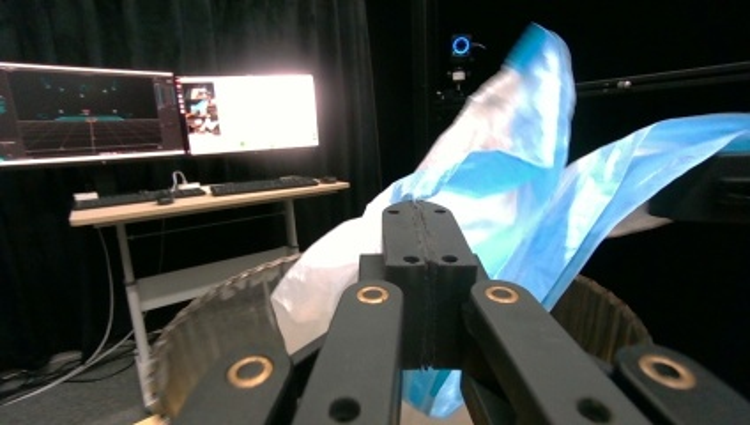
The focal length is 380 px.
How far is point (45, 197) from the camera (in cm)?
155.3
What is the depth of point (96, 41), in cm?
158.1
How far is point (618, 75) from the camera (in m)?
0.973
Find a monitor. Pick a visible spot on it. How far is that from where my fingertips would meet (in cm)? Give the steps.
Where the fingertips would meet: at (411, 236), depth ~ 11.2 cm
Monitor: at (82, 114), depth ~ 140.9 cm
Ahead = object depth - fingertip depth = 140.9 - 11.2 = 129.7 cm
Right of the fingertips ~ -109.5 cm
Down from the fingertips ~ -37.4 cm
Total distance = sqrt(ahead**2 + right**2 + down**2) = sqrt(129.7**2 + (-109.5)**2 + (-37.4)**2) = 173.8 cm
